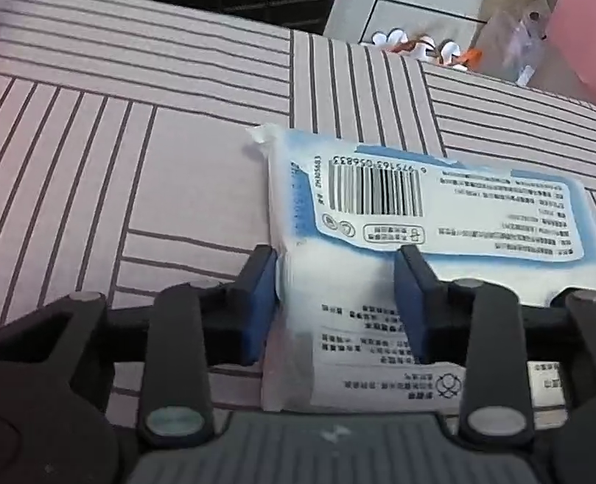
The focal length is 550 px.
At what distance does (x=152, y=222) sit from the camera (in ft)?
0.556

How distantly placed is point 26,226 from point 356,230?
100mm

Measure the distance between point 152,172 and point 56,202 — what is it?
3.5 centimetres

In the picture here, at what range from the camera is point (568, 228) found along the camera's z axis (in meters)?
0.182

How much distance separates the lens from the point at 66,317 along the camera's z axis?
90 millimetres

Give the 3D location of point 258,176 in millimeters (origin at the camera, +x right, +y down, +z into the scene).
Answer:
(-14, -23, 192)

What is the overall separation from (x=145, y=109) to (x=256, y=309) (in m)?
0.117

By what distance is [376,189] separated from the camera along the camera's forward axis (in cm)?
17.0

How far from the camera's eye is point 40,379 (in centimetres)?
6.8

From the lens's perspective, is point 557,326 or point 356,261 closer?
point 557,326

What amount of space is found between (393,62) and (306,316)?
16.4 centimetres

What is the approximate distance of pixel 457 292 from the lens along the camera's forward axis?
0.347 ft

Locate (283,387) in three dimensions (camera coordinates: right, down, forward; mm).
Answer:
(-4, 38, 139)

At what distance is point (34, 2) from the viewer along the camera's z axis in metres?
0.211

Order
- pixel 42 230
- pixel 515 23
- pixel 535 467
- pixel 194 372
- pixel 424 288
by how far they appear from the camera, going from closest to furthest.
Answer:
pixel 535 467 → pixel 194 372 → pixel 424 288 → pixel 42 230 → pixel 515 23

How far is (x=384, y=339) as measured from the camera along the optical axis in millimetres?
146

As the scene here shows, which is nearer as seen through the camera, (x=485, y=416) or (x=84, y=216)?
(x=485, y=416)
